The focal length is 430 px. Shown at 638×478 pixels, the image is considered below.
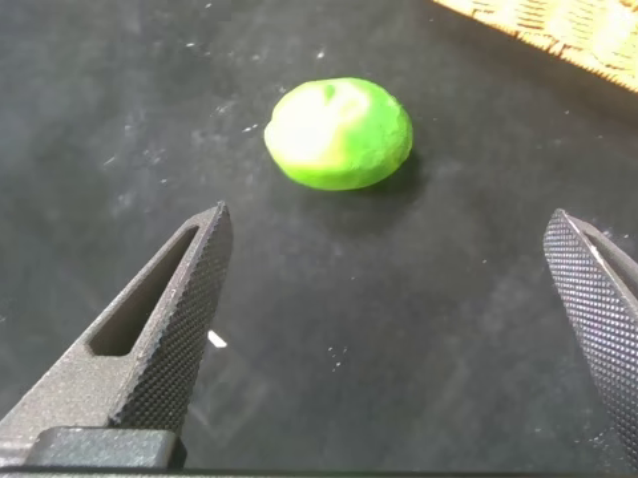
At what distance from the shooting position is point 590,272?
98mm

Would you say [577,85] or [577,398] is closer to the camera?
[577,398]

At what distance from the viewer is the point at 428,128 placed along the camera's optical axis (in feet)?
0.894

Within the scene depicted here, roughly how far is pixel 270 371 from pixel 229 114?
0.187 meters

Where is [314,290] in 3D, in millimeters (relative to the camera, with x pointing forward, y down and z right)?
(274, 32, -2)

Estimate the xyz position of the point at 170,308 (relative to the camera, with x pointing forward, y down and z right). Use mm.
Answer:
(91, 14, -30)

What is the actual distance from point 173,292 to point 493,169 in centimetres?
21.5

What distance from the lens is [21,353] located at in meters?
0.339

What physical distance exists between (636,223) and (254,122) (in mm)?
251

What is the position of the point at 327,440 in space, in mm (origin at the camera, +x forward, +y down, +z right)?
(249, 117, 5)

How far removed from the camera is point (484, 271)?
0.241 metres

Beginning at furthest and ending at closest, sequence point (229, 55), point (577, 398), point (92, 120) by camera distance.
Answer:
point (92, 120)
point (229, 55)
point (577, 398)

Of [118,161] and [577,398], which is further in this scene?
[118,161]

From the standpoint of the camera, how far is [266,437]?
10.30 inches

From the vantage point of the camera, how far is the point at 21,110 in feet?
1.326

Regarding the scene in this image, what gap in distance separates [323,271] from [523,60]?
0.183 metres

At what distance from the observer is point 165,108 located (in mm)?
351

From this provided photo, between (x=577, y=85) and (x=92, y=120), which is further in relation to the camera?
(x=92, y=120)

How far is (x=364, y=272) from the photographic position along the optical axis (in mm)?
265

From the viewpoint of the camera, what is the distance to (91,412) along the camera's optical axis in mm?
71

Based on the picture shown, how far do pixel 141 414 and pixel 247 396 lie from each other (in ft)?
0.677

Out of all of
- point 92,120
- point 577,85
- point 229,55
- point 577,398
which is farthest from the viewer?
point 92,120

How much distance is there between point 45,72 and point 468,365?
430 mm
